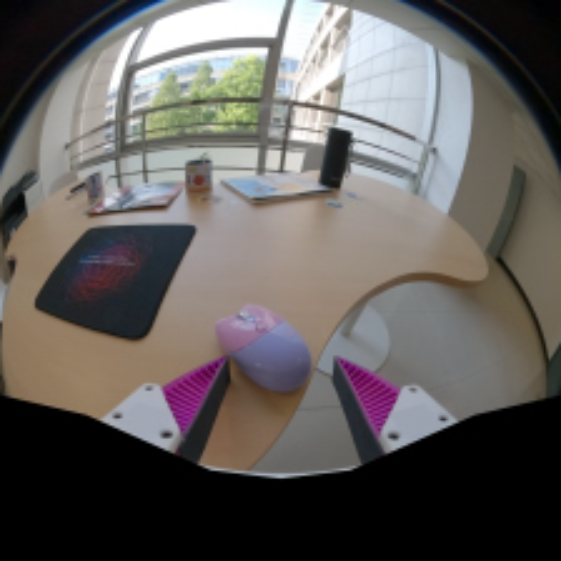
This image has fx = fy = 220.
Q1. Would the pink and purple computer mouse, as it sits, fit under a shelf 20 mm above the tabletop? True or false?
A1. False.

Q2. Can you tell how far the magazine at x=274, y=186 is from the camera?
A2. ~566 mm.

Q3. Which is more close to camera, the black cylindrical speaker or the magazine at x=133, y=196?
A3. The magazine.

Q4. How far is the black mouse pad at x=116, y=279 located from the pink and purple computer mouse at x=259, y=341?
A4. ~237 mm.

